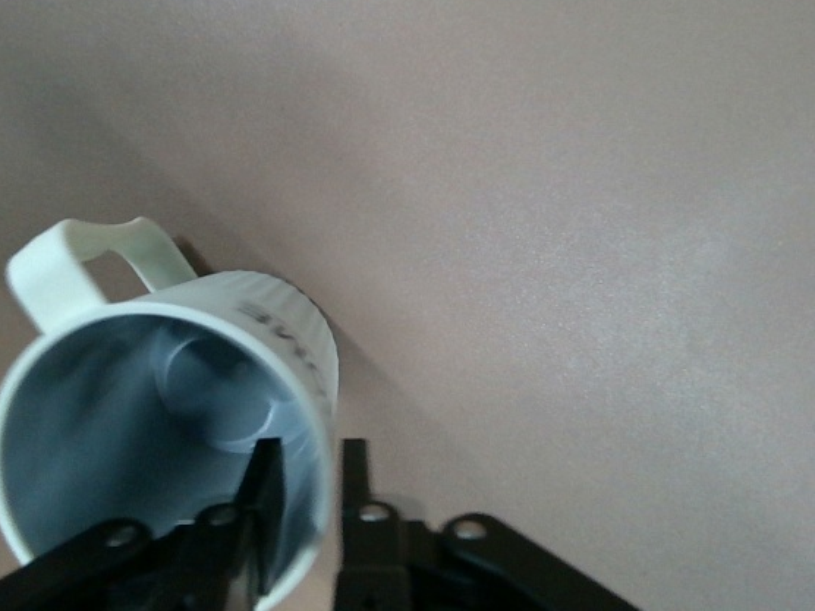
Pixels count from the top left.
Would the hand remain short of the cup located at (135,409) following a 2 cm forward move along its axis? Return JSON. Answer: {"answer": true}
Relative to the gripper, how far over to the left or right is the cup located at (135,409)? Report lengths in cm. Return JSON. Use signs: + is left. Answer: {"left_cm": 6.6}
